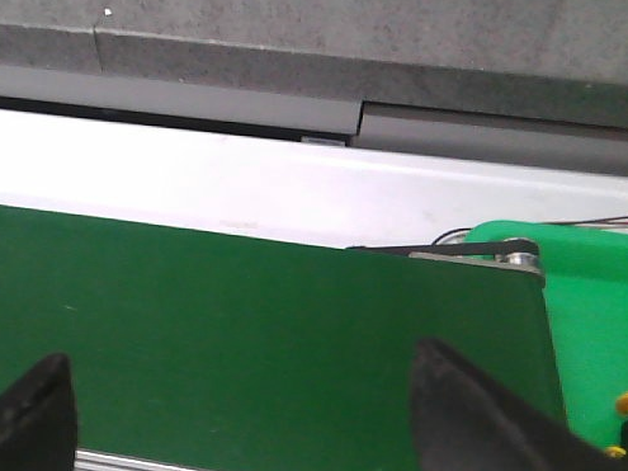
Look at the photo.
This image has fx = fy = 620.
(1) The speckled grey slab at pixel (516, 24) closer than 800 millimeters to the fingertips?
Solution: Yes
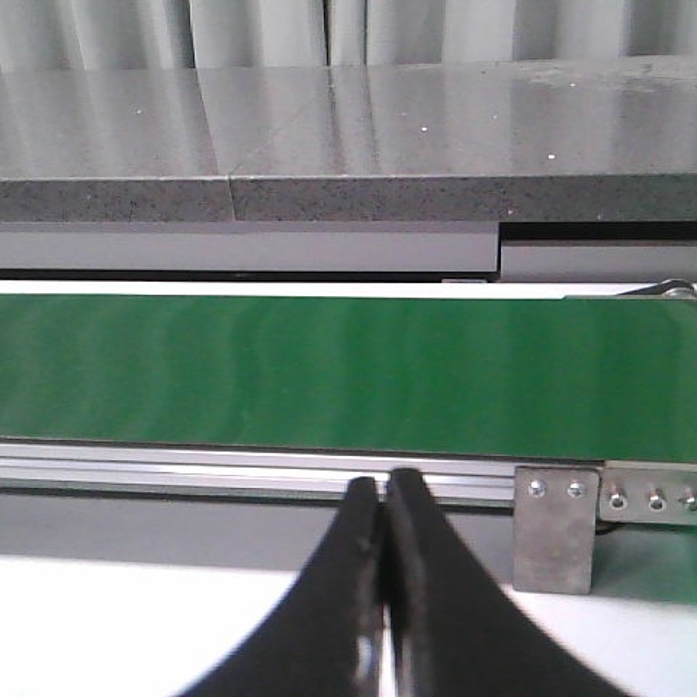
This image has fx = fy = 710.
(2) The metal bracket closer than 100 millimeters to the fingertips?
Solution: No
